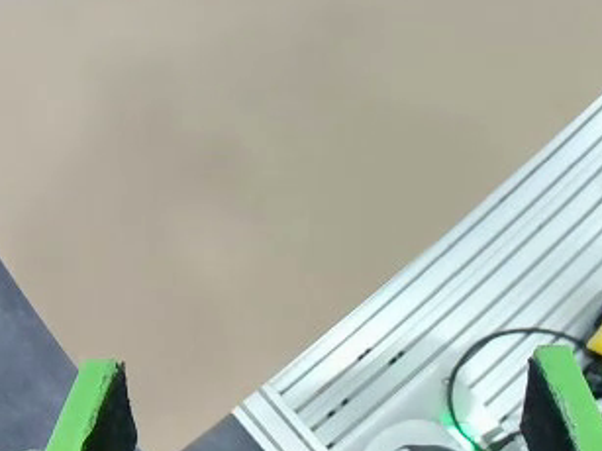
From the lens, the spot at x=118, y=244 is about 756 millimeters away.
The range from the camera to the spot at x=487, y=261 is 879 millimeters.
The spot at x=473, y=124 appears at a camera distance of 760 millimeters.
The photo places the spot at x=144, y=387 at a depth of 737 millimeters.
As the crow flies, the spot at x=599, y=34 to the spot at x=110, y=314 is 643 millimeters.
